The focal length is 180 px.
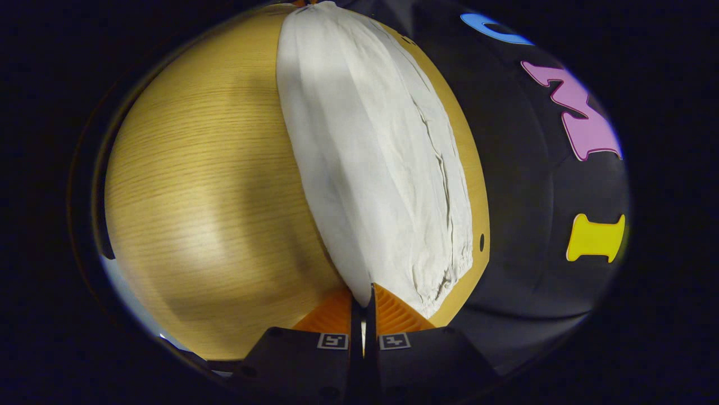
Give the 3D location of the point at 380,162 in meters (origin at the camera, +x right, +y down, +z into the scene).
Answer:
(0.016, -0.042, 0.145)

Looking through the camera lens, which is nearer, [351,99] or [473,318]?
[351,99]

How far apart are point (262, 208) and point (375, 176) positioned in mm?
89

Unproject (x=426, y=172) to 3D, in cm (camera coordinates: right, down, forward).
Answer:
(7.8, -4.6, 20.3)

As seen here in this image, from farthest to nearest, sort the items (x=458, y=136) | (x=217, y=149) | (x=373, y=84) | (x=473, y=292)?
(x=473, y=292), (x=458, y=136), (x=373, y=84), (x=217, y=149)

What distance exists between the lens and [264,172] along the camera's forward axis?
0.093 meters

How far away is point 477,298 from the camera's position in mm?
558

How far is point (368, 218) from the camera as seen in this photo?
0.135 m

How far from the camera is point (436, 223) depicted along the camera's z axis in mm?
214

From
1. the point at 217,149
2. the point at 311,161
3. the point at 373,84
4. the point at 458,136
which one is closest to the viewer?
the point at 217,149

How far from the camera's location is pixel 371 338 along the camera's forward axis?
2.39 inches

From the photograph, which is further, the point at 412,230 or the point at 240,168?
the point at 412,230

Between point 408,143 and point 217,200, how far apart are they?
185mm

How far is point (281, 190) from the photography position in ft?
0.332

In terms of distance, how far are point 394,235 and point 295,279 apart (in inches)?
3.64

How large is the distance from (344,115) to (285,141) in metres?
0.053

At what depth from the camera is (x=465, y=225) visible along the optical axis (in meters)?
0.298

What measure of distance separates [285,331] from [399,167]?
0.170 metres

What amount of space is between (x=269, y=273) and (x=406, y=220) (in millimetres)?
129

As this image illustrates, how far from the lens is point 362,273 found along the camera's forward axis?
12.5 cm

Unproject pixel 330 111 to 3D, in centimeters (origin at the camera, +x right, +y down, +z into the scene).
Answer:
(-2.3, -8.1, 11.6)

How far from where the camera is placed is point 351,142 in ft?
0.419

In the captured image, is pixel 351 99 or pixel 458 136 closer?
pixel 351 99
